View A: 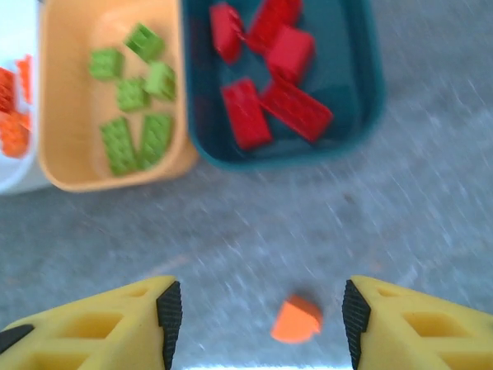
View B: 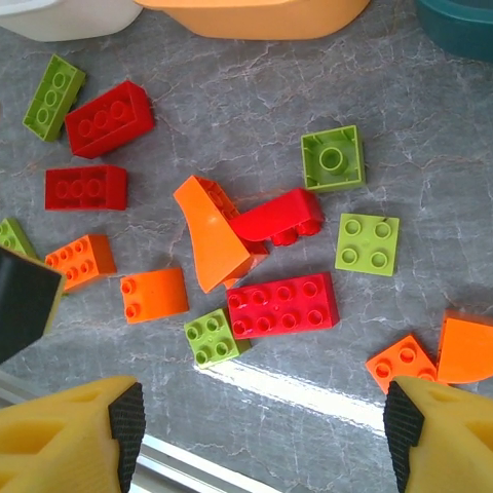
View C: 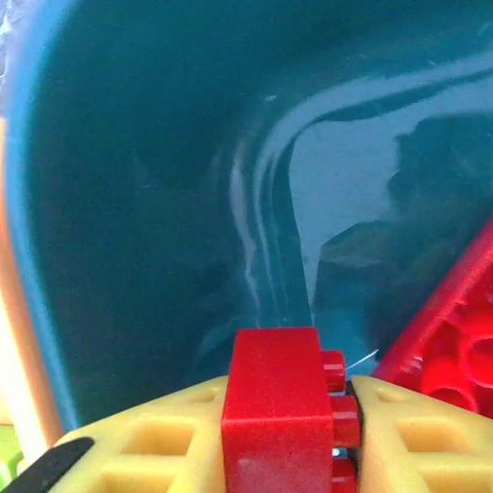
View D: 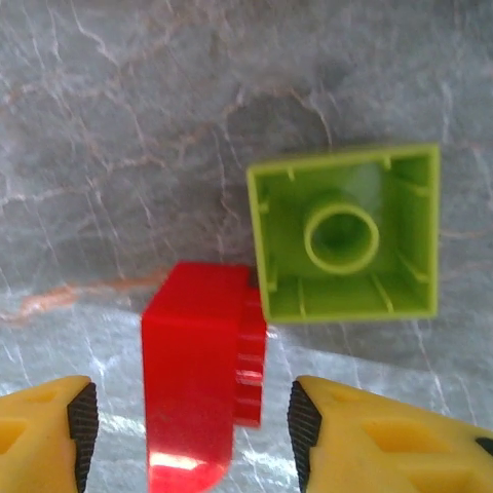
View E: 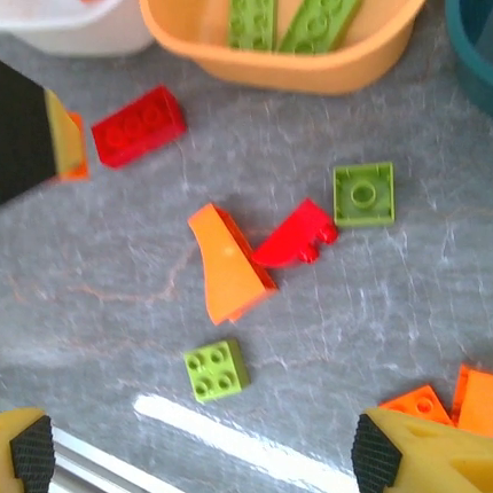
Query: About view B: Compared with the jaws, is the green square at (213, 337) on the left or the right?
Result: left
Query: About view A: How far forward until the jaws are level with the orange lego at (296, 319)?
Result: ~116 mm
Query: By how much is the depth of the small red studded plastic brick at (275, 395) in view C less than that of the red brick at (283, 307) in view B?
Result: 166 mm
